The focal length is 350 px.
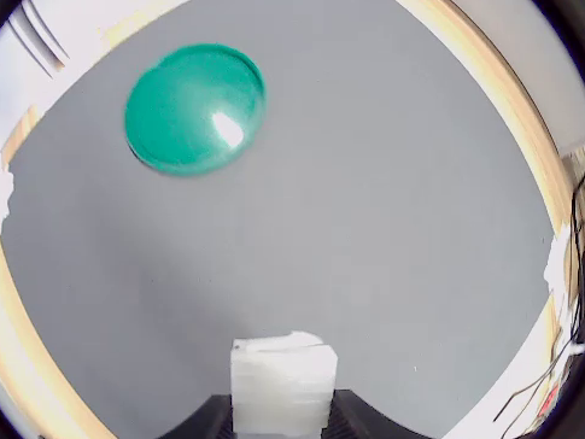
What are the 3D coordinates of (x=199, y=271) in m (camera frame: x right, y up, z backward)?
(-0.048, -0.028, -0.173)

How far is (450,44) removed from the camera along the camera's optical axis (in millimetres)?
214

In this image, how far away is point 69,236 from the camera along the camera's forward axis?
0.167 metres

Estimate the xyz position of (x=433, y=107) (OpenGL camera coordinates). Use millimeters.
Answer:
(97, 76, -200)

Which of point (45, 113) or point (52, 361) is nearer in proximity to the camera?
point (52, 361)

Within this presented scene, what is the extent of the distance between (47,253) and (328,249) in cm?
18.0

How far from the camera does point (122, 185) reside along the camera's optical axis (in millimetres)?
174

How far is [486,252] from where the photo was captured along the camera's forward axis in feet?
0.629

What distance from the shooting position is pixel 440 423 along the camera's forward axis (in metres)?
0.173

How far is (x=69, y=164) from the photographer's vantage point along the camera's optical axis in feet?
0.564

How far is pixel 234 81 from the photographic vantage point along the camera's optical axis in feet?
0.606

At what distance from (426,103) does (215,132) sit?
13.8 centimetres

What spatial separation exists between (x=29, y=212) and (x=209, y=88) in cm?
15.7

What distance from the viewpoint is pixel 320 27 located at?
0.656 ft

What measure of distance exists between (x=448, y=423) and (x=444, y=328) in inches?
3.75

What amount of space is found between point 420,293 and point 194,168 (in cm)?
14.6

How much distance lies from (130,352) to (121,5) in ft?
0.833

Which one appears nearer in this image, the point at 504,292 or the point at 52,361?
the point at 52,361

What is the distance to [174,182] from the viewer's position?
178 millimetres

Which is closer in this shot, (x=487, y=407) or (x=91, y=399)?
(x=91, y=399)

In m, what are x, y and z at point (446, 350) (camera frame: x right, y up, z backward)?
(0.102, -0.086, -0.181)
